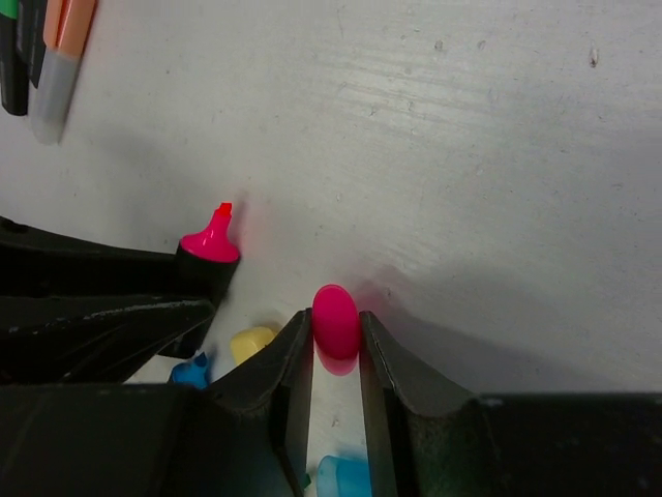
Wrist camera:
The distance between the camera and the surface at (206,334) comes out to twenty-two centimetres.
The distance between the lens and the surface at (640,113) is ten centimetres.
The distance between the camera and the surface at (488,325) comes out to thirteen centimetres.
